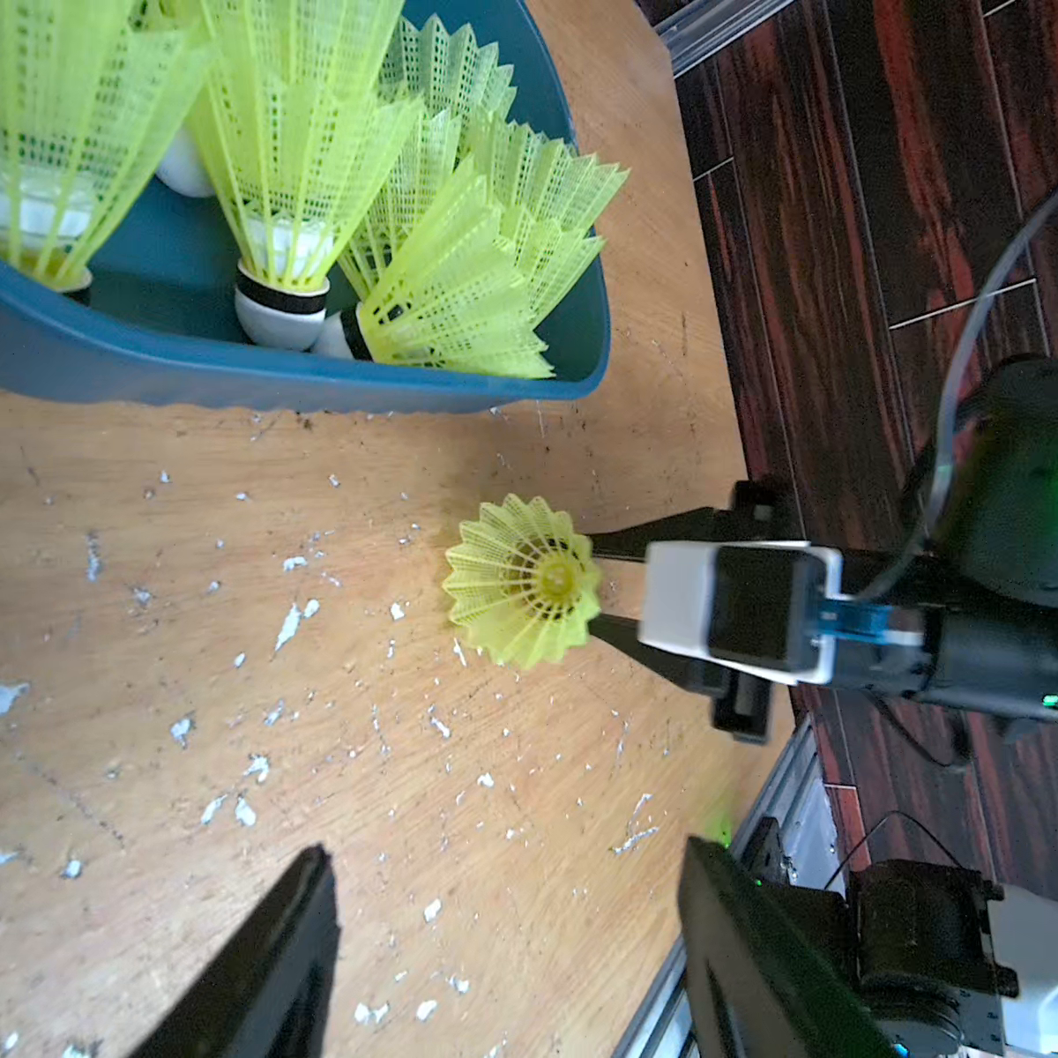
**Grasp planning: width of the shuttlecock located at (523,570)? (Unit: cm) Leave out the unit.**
6.3

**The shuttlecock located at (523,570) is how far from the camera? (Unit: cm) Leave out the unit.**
25.7

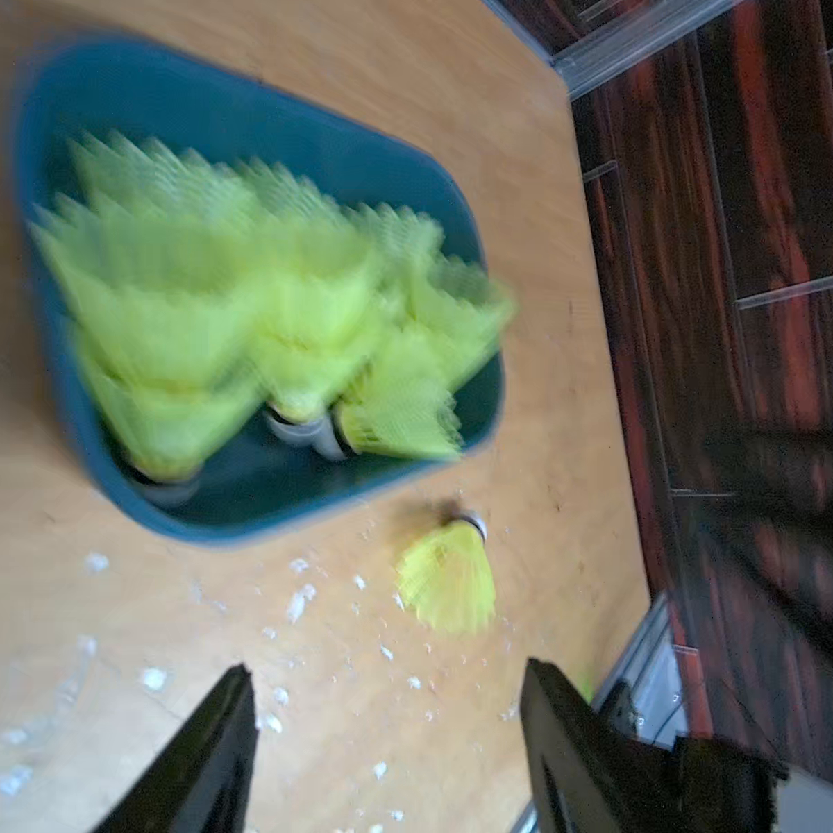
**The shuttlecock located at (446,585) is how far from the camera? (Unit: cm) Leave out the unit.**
31.6

